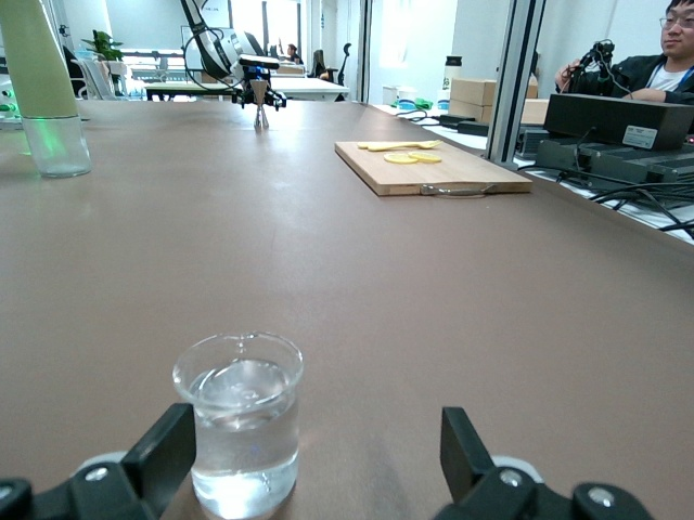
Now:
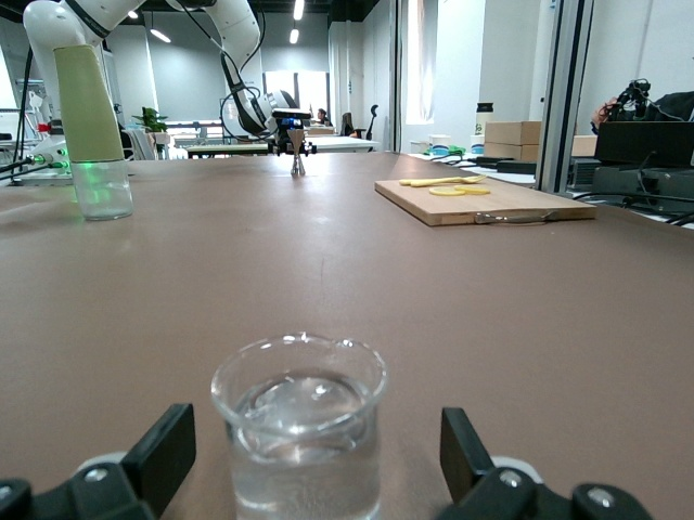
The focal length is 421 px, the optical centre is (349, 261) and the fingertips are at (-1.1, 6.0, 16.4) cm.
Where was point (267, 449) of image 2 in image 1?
[214, 418]
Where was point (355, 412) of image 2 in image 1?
[280, 392]
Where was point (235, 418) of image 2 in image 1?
[192, 399]
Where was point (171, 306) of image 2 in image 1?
[134, 276]
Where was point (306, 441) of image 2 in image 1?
[244, 414]
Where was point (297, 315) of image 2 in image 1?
[249, 288]
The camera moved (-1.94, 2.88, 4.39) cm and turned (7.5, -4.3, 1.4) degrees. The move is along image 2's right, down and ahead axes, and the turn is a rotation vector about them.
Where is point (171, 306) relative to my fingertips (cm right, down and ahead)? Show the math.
Match in image 1: (134, 276)
Lens distortion: small
Without the rotation = (134, 276) rotated by (-7.5, 4.3, -1.4) degrees = (171, 335)
Shift in y = 335 - 306 = 29 px
Pixels from centre = 335 - 261 = 74 px
Depth = (focal length · move down - pixels from centre · move ahead) / shift = (421 · 2.88 - 74 · 4.39) / 29 = (1212.48 - 324.86) / 29 = 887.62 / 29 = 30.6 cm
Right of the camera = (x - centre x) · depth / focal length = (171 - 349) · 30.6 / 421 = -12.9 cm
Down from the camera = (y - centre y) · depth / focal length = (306 - 261) · 30.6 / 421 = 3.3 cm
From the fingertips = (right, down, depth) - fingertips = (-12.9, 3.3, 30.6) - (-1.1, 6.0, 16.4) = (-11.8, -2.7, 14.2) cm
Between the fingers? no
